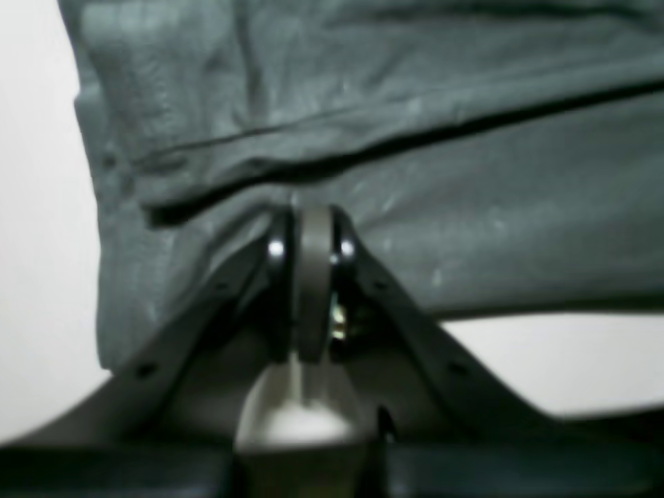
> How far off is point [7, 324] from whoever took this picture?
13.0 cm
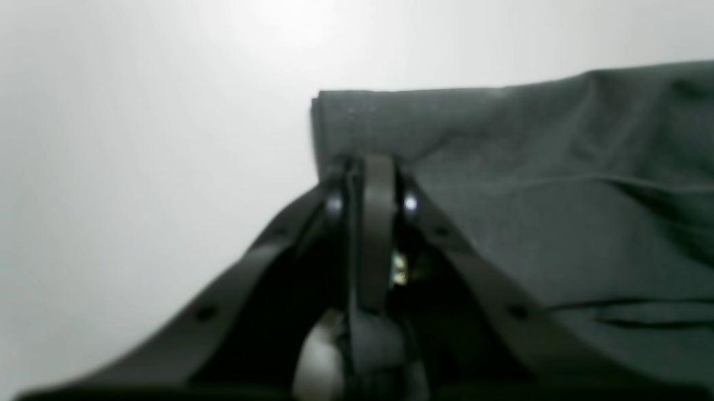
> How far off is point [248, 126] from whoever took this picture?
12.7 cm
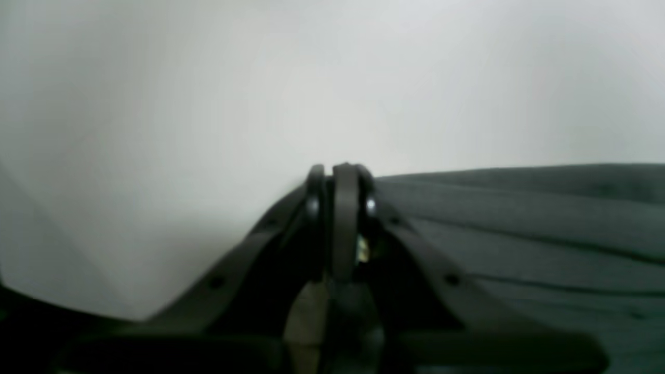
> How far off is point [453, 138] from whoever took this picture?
12.8 cm
